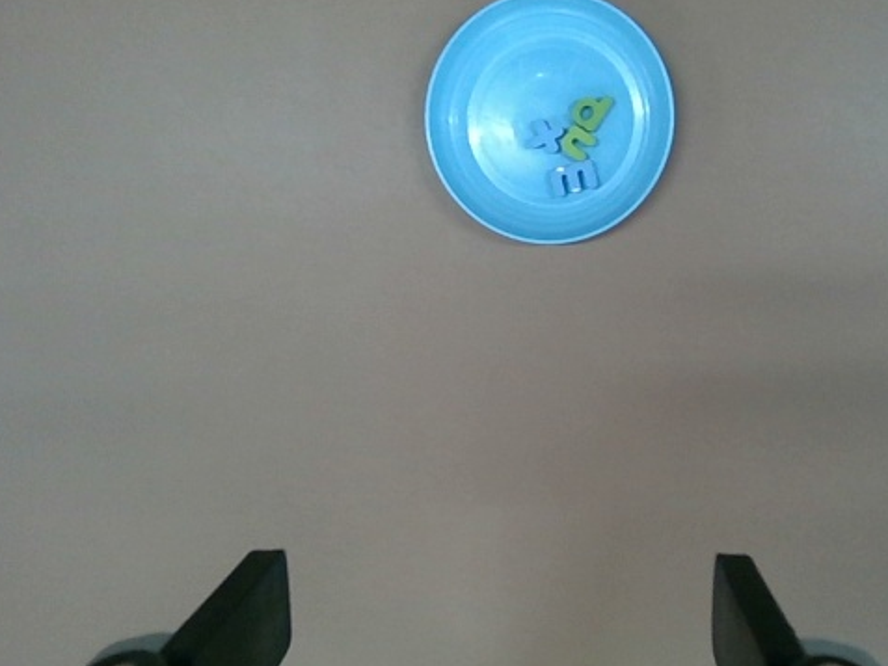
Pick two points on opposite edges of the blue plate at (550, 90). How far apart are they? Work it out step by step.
Actual span ≈ 19.8 cm
Opposite edges: (427, 116), (672, 116)
Span in the image = 672 - 427 = 245 px
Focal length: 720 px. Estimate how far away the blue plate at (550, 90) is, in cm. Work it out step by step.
Distance = focal length * actual span / span in the image = 720 * 19.8 / 245 = 58.2 cm
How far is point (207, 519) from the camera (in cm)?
67.1
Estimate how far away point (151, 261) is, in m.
0.630
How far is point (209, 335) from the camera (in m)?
0.640
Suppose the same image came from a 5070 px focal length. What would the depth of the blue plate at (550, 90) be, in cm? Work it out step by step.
Distance = focal length * actual span / span in the image = 5070 * 19.8 / 245 = 409.7 cm
